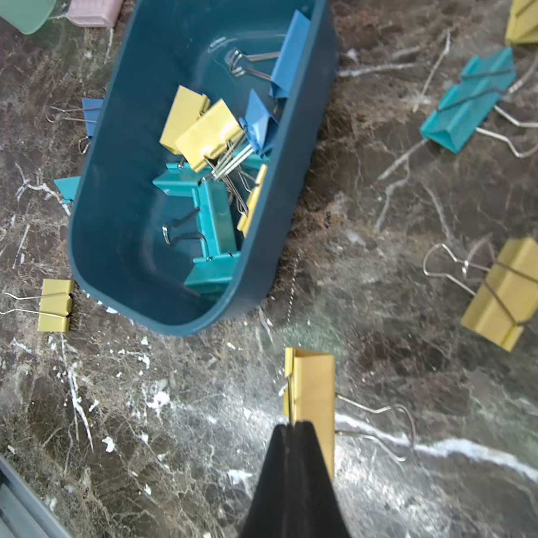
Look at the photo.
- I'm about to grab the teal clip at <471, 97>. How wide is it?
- 26mm
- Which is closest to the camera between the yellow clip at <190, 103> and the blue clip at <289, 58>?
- the blue clip
